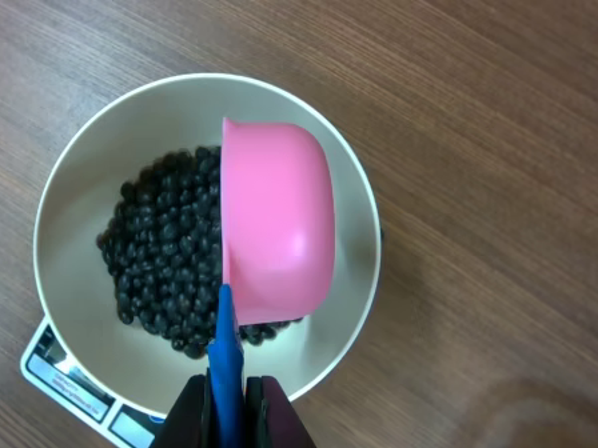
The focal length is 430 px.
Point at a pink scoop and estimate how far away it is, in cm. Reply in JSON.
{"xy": [276, 208], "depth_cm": 12.9}
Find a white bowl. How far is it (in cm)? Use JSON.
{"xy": [164, 119], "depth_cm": 23.9}
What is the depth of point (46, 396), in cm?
31.5
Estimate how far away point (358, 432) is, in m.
0.29
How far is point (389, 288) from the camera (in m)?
0.30
